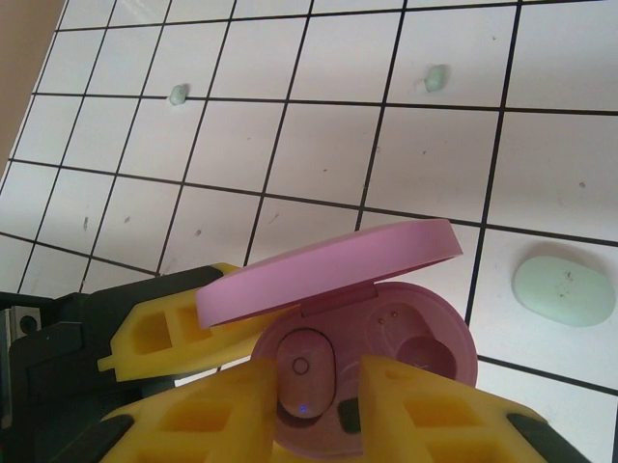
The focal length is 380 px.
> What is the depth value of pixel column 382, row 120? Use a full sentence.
Measured from the camera, pixel column 382, row 120 is 34.7 centimeters away.
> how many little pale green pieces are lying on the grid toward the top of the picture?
two
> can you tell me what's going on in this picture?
yellow gripper fingers are by an open pink earbud case with one earbud in it, on a white surface with black grid lines, with a closed mint green case to the right and two small mint pieces further back.
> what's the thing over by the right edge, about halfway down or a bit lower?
a closed mint green oval case
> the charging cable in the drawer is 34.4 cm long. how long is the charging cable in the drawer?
34.4 cm
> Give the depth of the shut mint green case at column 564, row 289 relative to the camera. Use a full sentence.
The shut mint green case at column 564, row 289 appears at a camera distance of 25.0 centimeters.
